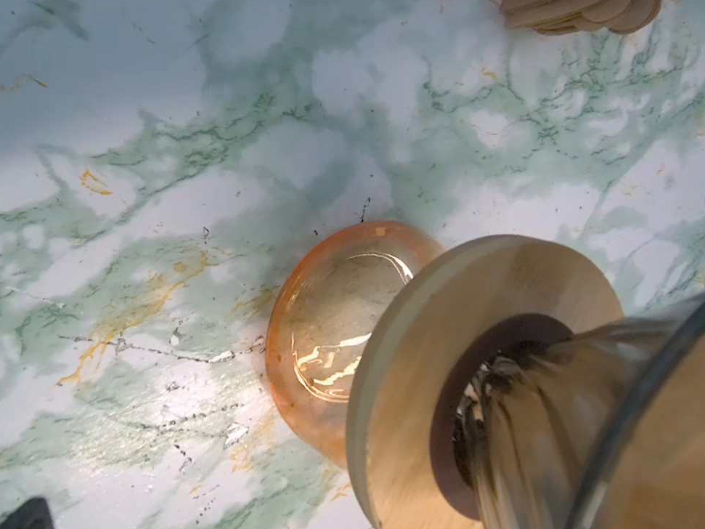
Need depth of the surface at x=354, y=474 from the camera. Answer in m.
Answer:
About 0.136 m.
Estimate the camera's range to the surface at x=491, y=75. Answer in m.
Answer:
0.249 m, roughly.
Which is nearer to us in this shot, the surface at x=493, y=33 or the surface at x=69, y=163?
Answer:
The surface at x=69, y=163, by the look of it.
